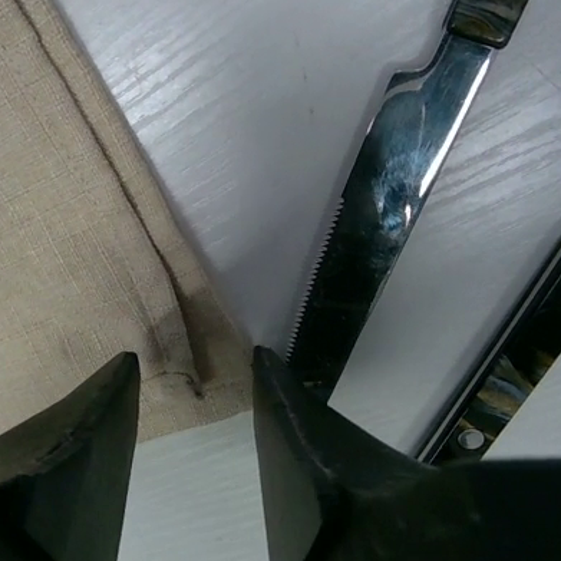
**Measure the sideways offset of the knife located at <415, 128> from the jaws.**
It comes to 4.8 centimetres right.

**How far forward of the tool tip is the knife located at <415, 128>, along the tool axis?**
2.2 centimetres from the fingertips.

